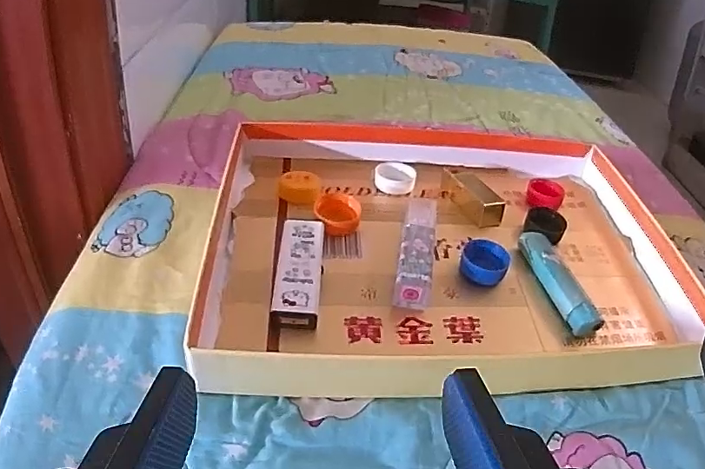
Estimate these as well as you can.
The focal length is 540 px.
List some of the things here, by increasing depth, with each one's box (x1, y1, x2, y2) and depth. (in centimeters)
- teal cylindrical tube: [518, 232, 603, 339]; 27.9 cm
- white small box: [270, 220, 324, 330]; 28.1 cm
- blue bottle cap: [459, 239, 511, 287]; 32.4 cm
- black bottle cap: [523, 207, 568, 245]; 35.1 cm
- orange bottle cap: [314, 193, 362, 236]; 35.4 cm
- gold small box: [442, 168, 505, 228]; 35.8 cm
- orange bottle cap: [277, 170, 321, 205]; 36.8 cm
- red bottle cap: [526, 179, 565, 210]; 40.3 cm
- white bottle cap: [374, 162, 416, 196]; 40.8 cm

